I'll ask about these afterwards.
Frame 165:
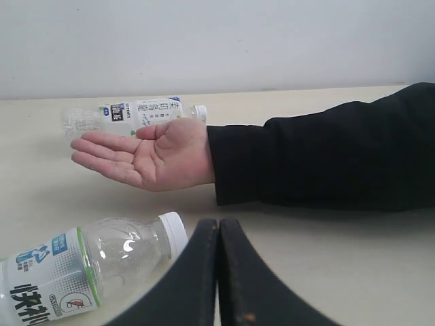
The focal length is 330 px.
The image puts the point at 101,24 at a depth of 61 cm.
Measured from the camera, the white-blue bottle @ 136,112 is 49 cm away.
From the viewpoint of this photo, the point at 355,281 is 32 cm away.
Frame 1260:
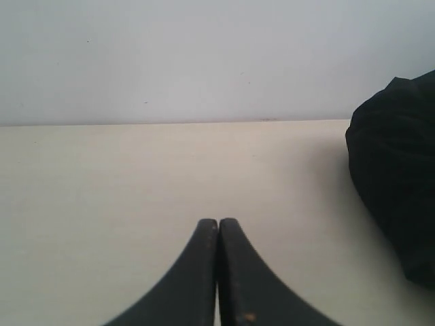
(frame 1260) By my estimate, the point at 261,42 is 63 cm from the camera.
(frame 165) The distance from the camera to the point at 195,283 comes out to 8 cm.
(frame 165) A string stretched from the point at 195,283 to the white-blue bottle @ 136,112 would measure 44 cm.
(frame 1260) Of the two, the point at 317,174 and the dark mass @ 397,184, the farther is the point at 317,174.
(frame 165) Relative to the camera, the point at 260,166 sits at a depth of 32 cm.
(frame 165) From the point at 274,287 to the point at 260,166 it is 25 cm.
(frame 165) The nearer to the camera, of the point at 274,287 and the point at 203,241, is the point at 274,287.
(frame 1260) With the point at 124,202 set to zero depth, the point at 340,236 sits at -6 cm.
